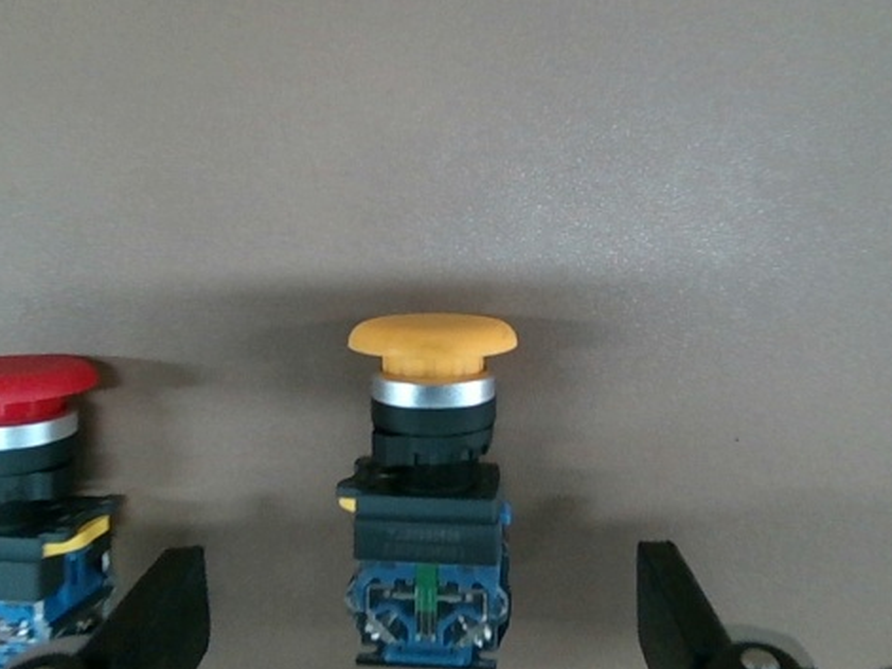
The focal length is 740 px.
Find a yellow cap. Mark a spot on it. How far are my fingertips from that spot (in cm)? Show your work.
Where the fingertips would meet: pixel (421, 558), depth ≈ 16.4 cm
Yellow cap: pixel (421, 345), depth ≈ 16.6 cm
Ahead = object depth − fingertip depth = 16.6 − 16.4 = 0.2 cm
Right of the fingertips ≈ 0.0 cm
Down from the fingertips ≈ -4.7 cm
Straight-line distance = √(ahead² + right² + down²) = √(0.2² + 0.0² + (-4.7)²) = 4.7 cm
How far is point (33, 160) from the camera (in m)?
0.195
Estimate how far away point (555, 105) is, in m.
0.188
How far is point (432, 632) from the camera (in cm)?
16.7
